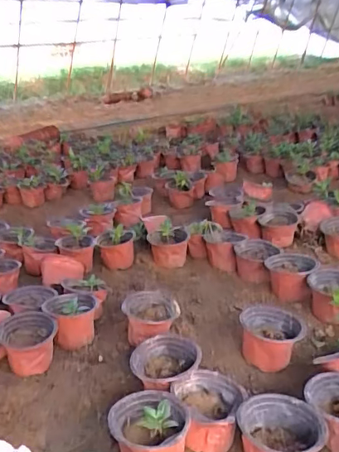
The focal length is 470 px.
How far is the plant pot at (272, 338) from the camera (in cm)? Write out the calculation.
Edge pixels: (271, 305), (271, 372)
Physical span ≈ 11.0 cm
Apparent span = 372 - 305 = 67 px
Depth = focal length × physical span / apparent span = 470 × 11.0 / 67 = 77.2 cm
